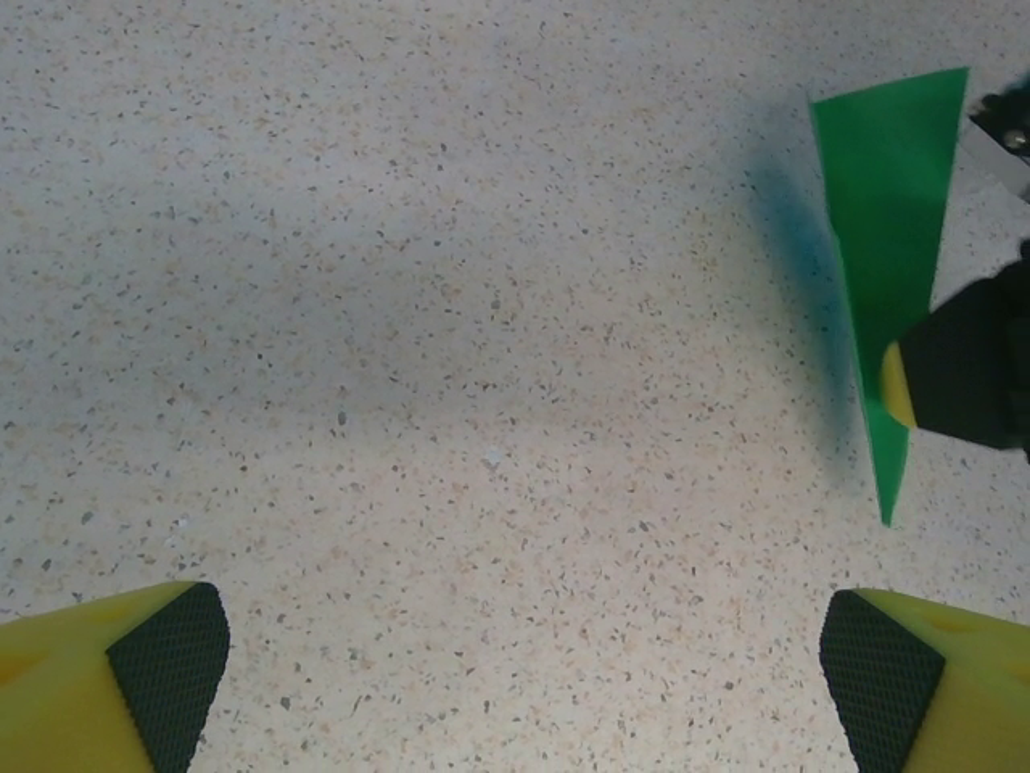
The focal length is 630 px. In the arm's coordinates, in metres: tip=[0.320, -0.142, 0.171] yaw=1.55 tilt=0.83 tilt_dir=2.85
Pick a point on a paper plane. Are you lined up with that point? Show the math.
Paper plane: pixel (885, 195)
Going straight down, the gripper lands at: (408, 600)
Offset right in the image ~ 0.196 m
Offset up in the image ~ 0.174 m
Image right, in the arm's axes = (cos(yaw), sin(yaw)) = (cos(1.55), sin(1.55)) = (0.021, 1.000)
Image up, in the arm's axes = (-sin(yaw), cos(yaw)) = (-1.000, 0.021)
Move = offset right * image right + offset up * image up = 0.196 * (0.021, 1.000) + 0.174 * (-1.000, 0.021) = (-0.170, 0.200) m
New position = tip + move = (0.320, -0.142) + (-0.170, 0.200) = (0.150, 0.058) m
Length of the move = sqrt((-0.170)**2 + 0.200**2) = 0.262 m
Lined up (within 0.02 m)? 0.262 >= 0.02, so no
